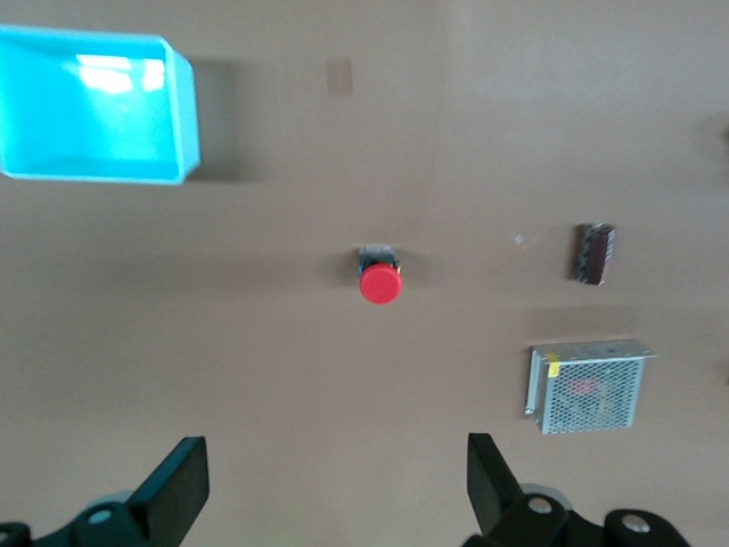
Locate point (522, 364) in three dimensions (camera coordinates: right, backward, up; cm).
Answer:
(18.5, -52.9, -10.3)

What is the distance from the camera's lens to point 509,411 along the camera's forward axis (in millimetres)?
553

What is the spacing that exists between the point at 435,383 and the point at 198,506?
0.42m

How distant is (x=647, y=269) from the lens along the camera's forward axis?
1.622 ft

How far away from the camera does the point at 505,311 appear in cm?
50.4

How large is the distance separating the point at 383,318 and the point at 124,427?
34.2 centimetres

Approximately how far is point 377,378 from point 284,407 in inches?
4.67

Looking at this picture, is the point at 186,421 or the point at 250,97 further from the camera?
the point at 186,421

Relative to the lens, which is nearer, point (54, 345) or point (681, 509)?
point (54, 345)

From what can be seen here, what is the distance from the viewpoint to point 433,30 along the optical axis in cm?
39.9

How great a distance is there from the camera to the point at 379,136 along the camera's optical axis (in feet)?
1.41

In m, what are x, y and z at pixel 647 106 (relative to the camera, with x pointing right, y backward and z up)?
(0.276, -0.432, 0.170)

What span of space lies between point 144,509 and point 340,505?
0.54 metres

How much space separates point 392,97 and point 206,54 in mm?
173

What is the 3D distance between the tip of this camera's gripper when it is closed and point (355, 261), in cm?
31.9

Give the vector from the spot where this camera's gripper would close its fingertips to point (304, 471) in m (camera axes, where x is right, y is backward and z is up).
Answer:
(-0.072, -0.404, -0.187)

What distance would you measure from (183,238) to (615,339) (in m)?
0.50

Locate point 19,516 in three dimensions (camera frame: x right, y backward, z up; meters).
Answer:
(-0.451, -0.570, -0.309)

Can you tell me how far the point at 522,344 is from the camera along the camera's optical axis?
520 millimetres

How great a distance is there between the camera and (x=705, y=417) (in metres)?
0.57

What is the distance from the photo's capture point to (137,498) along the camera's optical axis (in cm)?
11.5

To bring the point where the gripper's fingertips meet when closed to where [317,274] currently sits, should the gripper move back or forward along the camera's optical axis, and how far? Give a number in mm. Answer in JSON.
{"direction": "forward", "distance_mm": 311}

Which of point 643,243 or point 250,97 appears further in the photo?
point 643,243

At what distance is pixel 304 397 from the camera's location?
1.735 ft

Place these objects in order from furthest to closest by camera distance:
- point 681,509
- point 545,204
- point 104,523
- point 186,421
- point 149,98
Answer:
1. point 681,509
2. point 186,421
3. point 545,204
4. point 149,98
5. point 104,523

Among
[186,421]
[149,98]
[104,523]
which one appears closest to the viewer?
[104,523]

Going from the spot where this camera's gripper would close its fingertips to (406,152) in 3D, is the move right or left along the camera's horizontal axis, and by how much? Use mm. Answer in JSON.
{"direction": "right", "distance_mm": 48}
